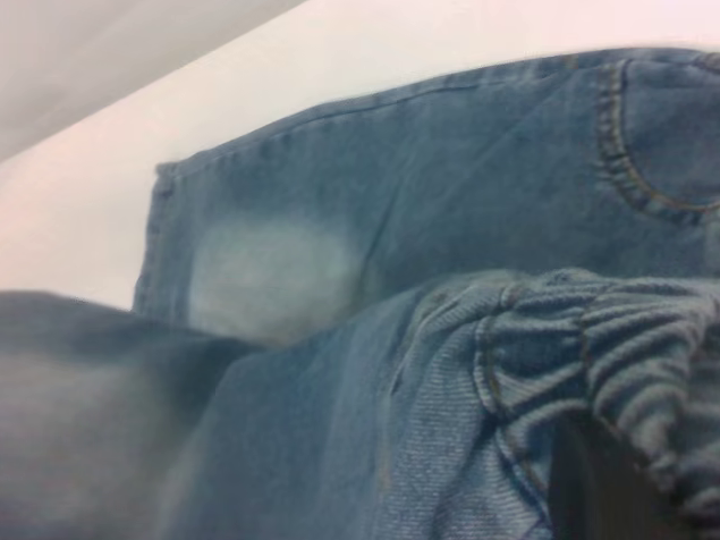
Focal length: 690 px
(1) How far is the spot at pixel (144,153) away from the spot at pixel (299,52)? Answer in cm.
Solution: 18
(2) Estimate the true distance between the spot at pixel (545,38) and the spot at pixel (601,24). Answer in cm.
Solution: 3
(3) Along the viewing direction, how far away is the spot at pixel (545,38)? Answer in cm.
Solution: 33
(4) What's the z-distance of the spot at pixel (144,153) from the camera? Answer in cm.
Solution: 56
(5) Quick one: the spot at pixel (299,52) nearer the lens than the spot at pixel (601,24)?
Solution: nope
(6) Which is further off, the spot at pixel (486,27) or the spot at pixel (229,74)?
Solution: spot at pixel (229,74)
